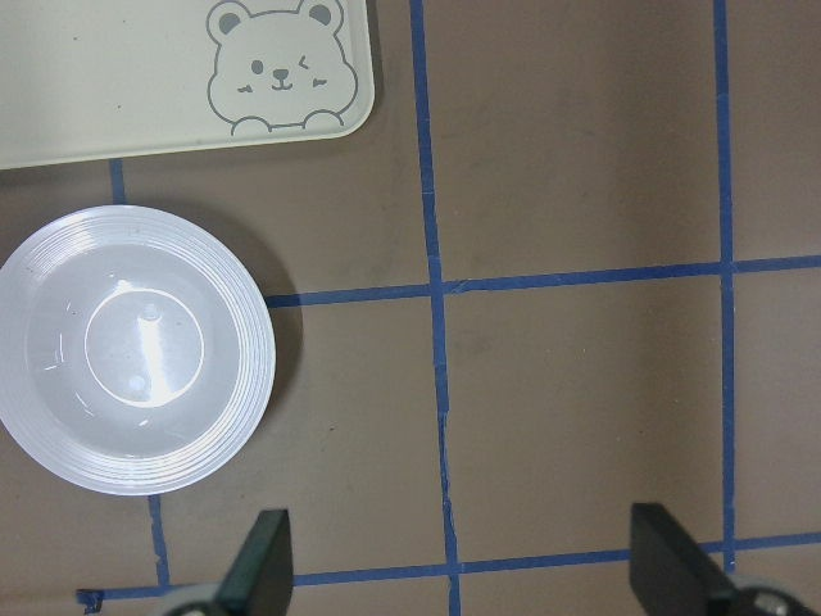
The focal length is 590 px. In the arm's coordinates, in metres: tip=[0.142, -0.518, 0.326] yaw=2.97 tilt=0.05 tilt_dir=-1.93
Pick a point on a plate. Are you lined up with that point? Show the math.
Plate: at (137, 362)
Where the gripper would land: (426, 361)
Gap right in the image ≈ -0.232 m
Gap up in the image ≈ 0.004 m
Image right, in the arm's axes = (cos(yaw), sin(yaw)) = (cos(2.97), sin(2.97)) = (-0.985, 0.171)
Image up, in the arm's axes = (-sin(yaw), cos(yaw)) = (-0.171, -0.985)
Move = gap right * image right + gap up * image up = -0.232 * (-0.985, 0.171) + 0.004 * (-0.171, -0.985) = (0.228, -0.044) m
Goal = tip + move = (0.142, -0.518) + (0.228, -0.044) = (0.370, -0.562) m
Distance to move = sqrt(0.228^2 + (-0.044)^2) = 0.232 m
Lined up (within 0.02 m)? 0.232 >= 0.02, so no
